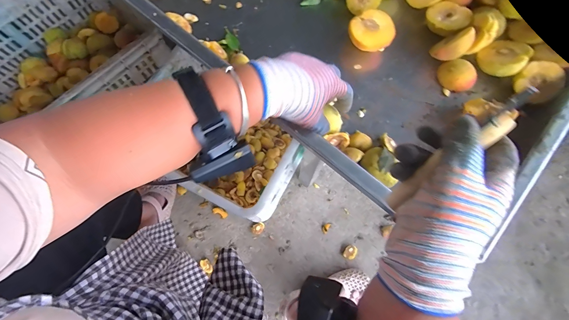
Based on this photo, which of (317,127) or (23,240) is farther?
(317,127)

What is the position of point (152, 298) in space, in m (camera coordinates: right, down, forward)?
(-0.177, 0.187, 0.366)

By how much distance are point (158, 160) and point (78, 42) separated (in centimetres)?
78.6

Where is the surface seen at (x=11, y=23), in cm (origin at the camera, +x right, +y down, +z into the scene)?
(-72.4, -36.2, 72.5)

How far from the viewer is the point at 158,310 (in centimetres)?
37.3

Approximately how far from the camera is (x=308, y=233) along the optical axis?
2.577ft

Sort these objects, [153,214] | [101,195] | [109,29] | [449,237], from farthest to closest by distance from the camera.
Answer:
[109,29] > [153,214] > [101,195] > [449,237]

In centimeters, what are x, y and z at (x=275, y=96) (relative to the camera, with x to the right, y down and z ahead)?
(-0.9, -6.2, 26.5)

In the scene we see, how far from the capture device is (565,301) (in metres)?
0.718

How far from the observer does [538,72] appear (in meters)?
0.404

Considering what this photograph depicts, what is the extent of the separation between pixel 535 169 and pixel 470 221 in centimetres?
26.1

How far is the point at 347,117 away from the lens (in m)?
0.428

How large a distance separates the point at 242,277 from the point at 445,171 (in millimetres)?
379

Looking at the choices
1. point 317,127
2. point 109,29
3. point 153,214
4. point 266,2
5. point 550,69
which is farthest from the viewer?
point 109,29

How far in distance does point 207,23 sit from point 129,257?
43.1 centimetres

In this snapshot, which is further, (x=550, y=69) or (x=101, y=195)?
(x=550, y=69)

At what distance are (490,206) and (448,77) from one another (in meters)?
0.323

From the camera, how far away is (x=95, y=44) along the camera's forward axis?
0.812 metres

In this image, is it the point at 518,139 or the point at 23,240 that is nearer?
the point at 23,240

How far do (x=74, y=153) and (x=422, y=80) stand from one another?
0.470m

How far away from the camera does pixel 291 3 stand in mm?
496

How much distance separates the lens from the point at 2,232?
180 mm

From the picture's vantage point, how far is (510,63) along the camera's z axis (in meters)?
0.409
